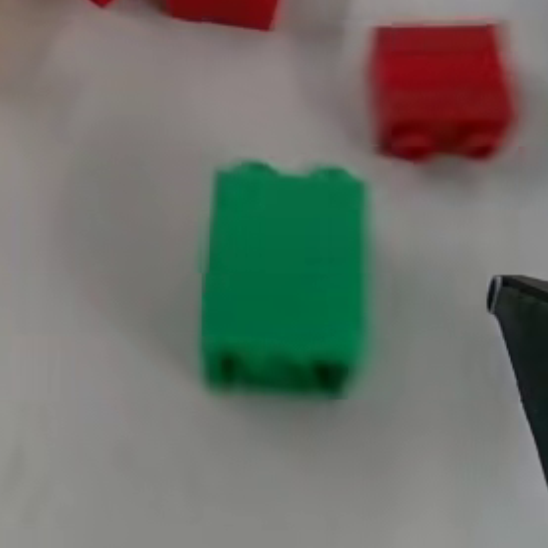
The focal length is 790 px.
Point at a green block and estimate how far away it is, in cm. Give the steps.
Position in the image: (287, 262)
Endpoints: (279, 391), (294, 176)
Span in the image = √((294 − 279)² + (391 − 176)²) = 216 px
Real span ≈ 4.3 cm
Depth = focal length × real span / span in the image = 790 × 4.3 / 216 = 15.7 cm
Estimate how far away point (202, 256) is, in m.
0.178
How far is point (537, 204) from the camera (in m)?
0.178
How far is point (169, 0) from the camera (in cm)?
20.3
